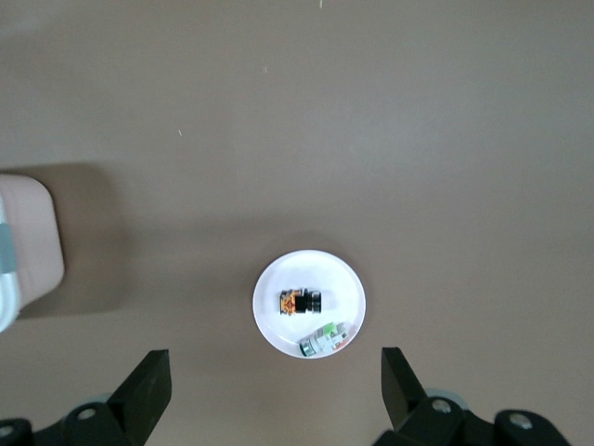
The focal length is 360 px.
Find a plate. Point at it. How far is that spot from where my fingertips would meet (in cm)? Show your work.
Where the fingertips would meet: at (275, 355), depth ≈ 16.4 cm
Plate: at (312, 269), depth ≈ 59.5 cm
Ahead = object depth − fingertip depth = 59.5 − 16.4 = 43.1 cm
Right of the fingertips ≈ 3.3 cm
Down from the fingertips ≈ 1.5 cm
Straight-line distance = √(ahead² + right² + down²) = √(43.1² + 3.3² + 1.5²) = 43.3 cm
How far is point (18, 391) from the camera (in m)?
0.646
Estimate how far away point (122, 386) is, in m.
0.119
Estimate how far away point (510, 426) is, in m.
0.093
